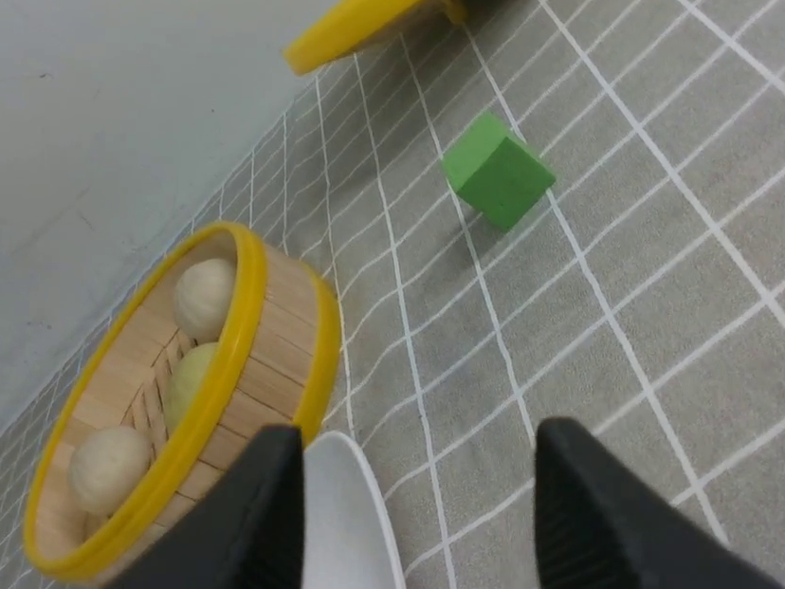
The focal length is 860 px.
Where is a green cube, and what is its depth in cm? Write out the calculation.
Pixel: (500, 177)
Opposite edges: (460, 139), (530, 208)
Apparent span = sqrt((530 - 460)^2 + (208 - 139)^2) = 98 px
Physical span ≈ 4.7 cm
Depth = focal length * physical span / apparent span = 860 * 4.7 / 98 = 41.2 cm
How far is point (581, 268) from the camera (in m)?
0.345
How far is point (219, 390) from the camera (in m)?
0.416
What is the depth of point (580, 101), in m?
0.409
